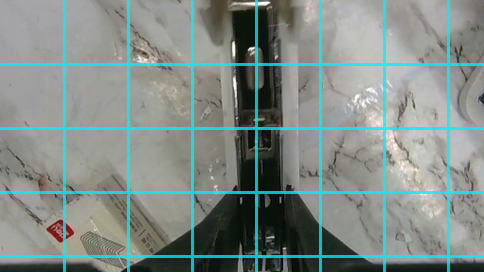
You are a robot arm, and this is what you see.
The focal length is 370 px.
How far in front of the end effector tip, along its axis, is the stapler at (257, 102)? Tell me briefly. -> About 0.012 m, forward only.
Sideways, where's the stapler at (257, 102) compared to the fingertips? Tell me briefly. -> Something like 0.001 m left.
